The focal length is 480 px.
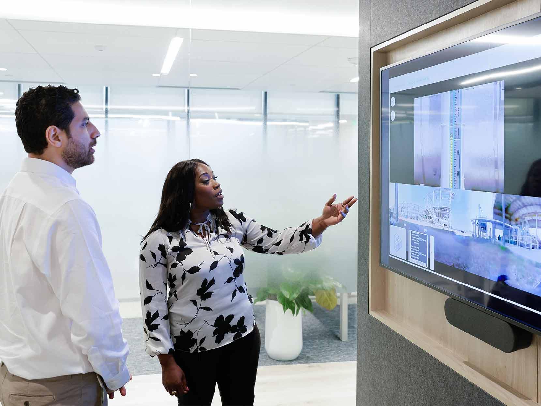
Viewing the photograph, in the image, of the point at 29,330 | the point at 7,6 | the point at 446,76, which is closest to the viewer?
the point at 29,330

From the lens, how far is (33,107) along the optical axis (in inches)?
55.4

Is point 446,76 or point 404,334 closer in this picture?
point 446,76

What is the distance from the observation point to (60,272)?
133 centimetres

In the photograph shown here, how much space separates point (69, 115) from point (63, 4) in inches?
75.6

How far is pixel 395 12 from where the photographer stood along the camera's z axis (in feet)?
6.68

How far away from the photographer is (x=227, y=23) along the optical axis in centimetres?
315

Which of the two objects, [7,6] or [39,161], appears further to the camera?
[7,6]

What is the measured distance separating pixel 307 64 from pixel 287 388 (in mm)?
2200

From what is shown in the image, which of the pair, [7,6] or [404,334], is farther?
[7,6]

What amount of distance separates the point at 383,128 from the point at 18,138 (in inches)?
89.5

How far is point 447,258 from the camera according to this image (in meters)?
1.66

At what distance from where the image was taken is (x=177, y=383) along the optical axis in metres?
1.76

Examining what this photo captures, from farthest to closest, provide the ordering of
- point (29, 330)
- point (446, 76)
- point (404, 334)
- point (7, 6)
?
point (7, 6)
point (404, 334)
point (446, 76)
point (29, 330)

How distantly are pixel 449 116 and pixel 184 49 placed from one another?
2036 mm

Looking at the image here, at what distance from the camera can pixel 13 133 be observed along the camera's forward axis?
300cm

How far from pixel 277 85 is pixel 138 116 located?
0.96m

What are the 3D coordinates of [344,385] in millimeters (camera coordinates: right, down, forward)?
(507, 1246, 3290)

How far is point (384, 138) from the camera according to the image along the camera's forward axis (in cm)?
205

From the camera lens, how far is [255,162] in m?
3.31

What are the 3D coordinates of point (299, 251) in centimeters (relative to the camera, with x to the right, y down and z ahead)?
(13, 21, 211)

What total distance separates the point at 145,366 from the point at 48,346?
206 centimetres

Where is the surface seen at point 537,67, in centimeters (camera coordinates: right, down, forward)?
(70, -36, 127)
